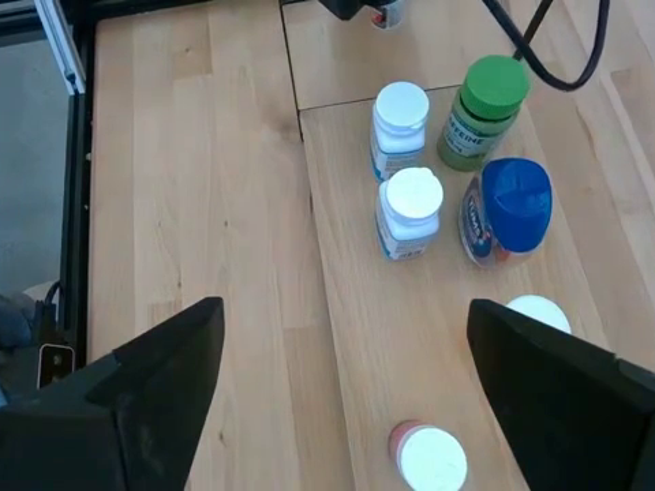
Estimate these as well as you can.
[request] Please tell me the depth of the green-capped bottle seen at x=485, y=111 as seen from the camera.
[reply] 326 mm.
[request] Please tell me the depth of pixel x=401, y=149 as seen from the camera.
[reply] 350 mm.
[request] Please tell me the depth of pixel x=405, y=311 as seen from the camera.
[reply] 371 mm.
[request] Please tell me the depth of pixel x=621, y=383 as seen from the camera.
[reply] 66 mm.
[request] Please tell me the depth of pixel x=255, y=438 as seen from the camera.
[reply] 384 mm.
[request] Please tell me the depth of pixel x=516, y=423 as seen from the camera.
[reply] 88 mm.
